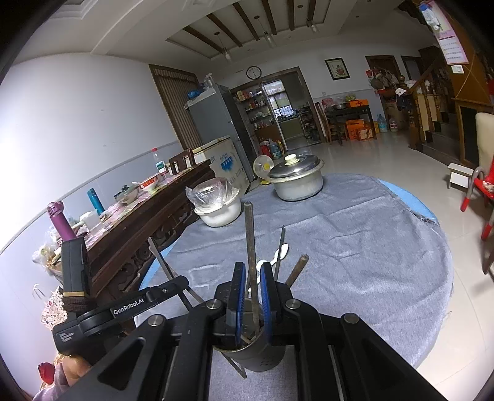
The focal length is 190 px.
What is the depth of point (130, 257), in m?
0.532
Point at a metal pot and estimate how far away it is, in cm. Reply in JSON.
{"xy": [297, 179], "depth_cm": 58.5}
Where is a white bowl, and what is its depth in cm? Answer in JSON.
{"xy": [228, 212], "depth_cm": 66.2}
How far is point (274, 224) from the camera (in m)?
0.568
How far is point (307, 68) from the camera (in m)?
3.335
